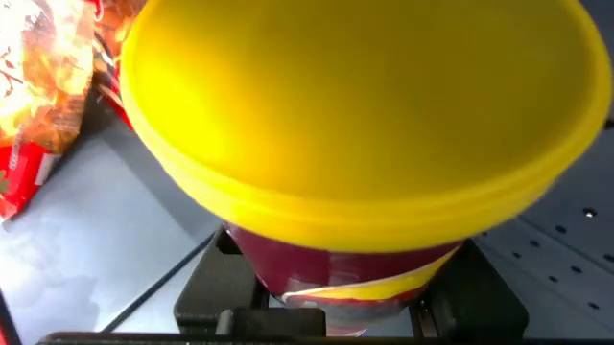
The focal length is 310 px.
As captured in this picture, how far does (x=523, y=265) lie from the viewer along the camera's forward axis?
22.6cm

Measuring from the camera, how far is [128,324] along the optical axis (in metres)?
0.23

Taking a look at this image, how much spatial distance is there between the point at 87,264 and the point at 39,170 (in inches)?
4.46

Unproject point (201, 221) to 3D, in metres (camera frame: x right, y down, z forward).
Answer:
(-0.087, 0.041, 0.271)

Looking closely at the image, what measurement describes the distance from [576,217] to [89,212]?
36.2cm

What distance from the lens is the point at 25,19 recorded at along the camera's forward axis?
25.1 centimetres

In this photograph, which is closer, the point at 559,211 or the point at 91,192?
the point at 559,211

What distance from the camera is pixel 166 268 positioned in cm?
25.0

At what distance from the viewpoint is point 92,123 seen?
34.4 centimetres

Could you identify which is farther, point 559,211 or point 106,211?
point 106,211

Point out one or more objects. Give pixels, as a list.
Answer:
- yellow lid [355, 114]

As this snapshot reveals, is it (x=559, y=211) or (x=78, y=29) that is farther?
(x=78, y=29)

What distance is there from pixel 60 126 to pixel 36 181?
0.187 feet

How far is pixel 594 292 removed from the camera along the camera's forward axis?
0.20 meters

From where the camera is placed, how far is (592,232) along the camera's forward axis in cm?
17.3

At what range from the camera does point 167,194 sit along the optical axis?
0.952ft

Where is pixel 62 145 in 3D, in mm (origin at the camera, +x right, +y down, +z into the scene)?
(-235, -29, 309)
